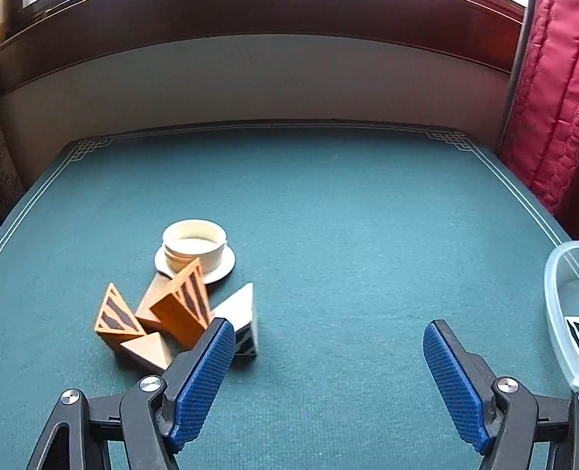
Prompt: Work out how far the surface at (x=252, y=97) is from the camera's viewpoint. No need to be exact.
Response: I'd estimate 46 cm.

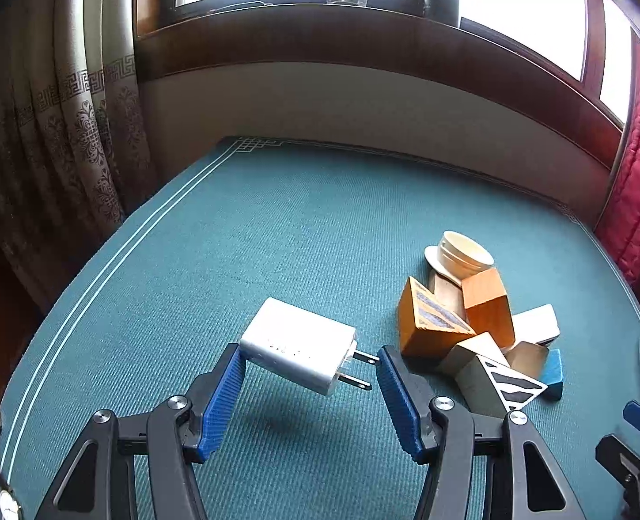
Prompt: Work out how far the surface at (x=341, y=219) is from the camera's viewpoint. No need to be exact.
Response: I'd estimate 27 cm.

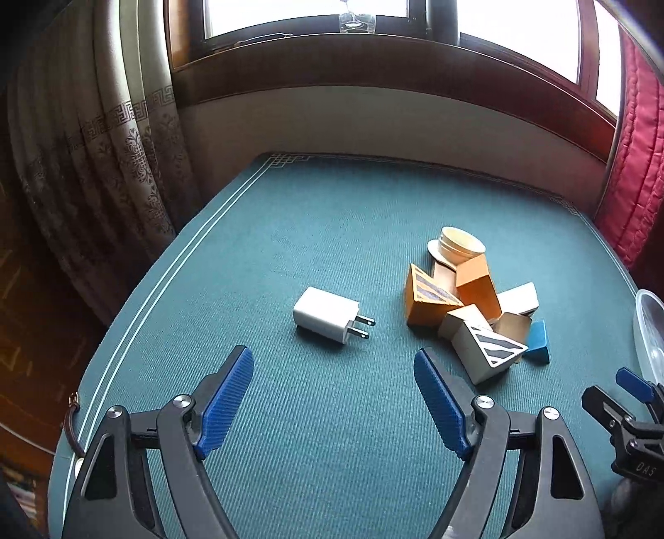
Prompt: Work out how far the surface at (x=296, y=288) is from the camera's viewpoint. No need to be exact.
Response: I'd estimate 23 cm.

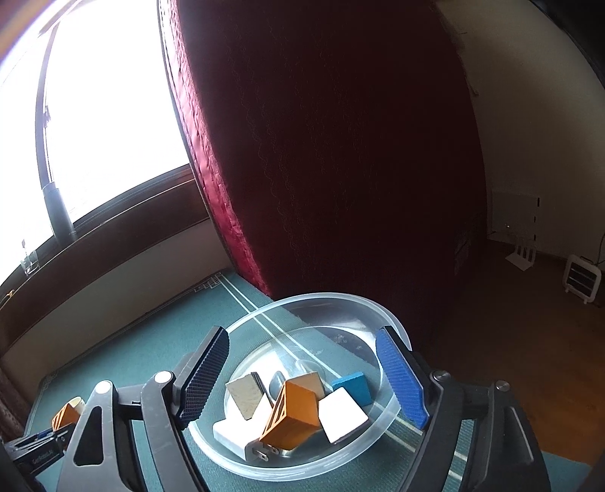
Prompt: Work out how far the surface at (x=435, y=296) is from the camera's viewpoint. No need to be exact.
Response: I'd estimate 79 cm.

